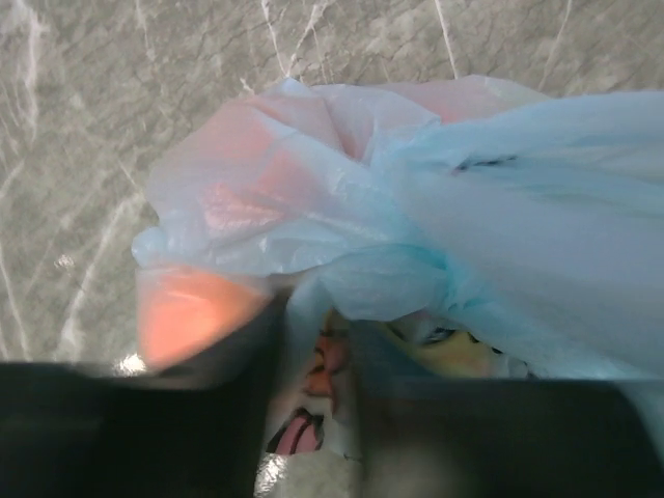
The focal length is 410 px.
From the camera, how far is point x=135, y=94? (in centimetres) ~24.7 centimetres
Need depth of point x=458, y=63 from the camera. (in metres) ~0.249 metres
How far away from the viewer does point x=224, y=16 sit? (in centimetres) ~25.3 centimetres
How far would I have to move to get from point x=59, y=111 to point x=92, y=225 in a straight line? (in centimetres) ~7.6 centimetres
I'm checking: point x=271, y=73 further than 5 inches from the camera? yes
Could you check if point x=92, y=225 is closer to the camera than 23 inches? yes
